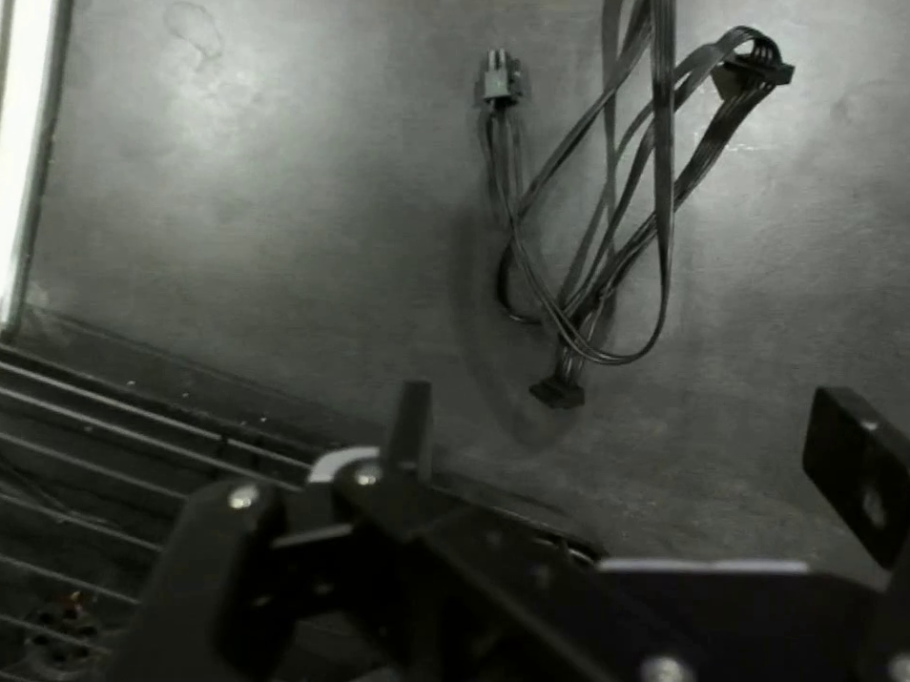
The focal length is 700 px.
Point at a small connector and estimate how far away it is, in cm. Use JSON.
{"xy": [500, 89], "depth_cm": 30.6}
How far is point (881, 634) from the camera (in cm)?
7.4
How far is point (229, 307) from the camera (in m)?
0.331
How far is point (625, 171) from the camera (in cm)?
31.4
